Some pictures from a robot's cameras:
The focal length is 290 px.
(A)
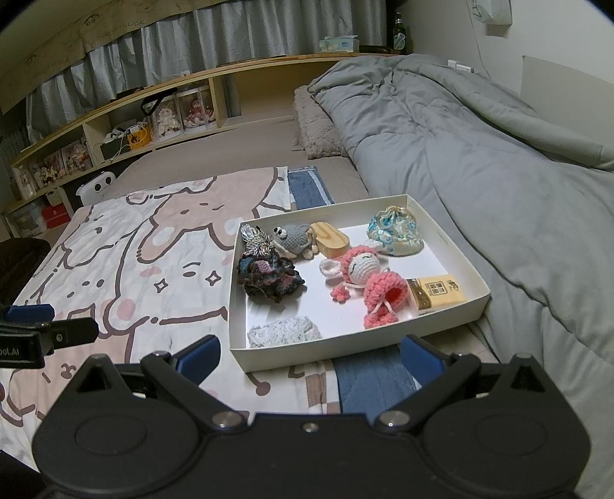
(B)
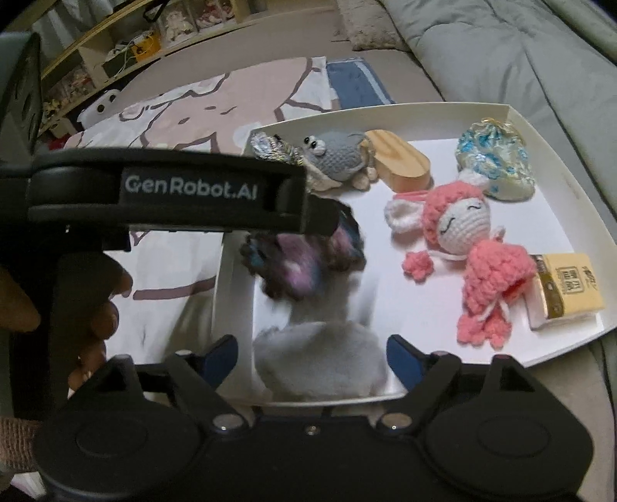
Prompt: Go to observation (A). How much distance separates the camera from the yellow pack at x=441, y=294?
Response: roughly 335mm

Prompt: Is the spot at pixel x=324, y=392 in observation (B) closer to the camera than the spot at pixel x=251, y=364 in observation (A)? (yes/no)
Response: yes

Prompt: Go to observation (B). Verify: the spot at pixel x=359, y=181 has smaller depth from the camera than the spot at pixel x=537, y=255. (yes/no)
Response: no

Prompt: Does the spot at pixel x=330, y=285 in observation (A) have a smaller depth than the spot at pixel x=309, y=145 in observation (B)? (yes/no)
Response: no

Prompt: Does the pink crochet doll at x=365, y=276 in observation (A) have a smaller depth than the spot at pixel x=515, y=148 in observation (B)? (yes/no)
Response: no

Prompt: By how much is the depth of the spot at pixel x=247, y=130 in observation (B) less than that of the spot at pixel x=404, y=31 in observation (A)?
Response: 659mm

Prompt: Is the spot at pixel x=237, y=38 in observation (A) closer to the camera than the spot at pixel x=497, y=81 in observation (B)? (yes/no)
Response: no

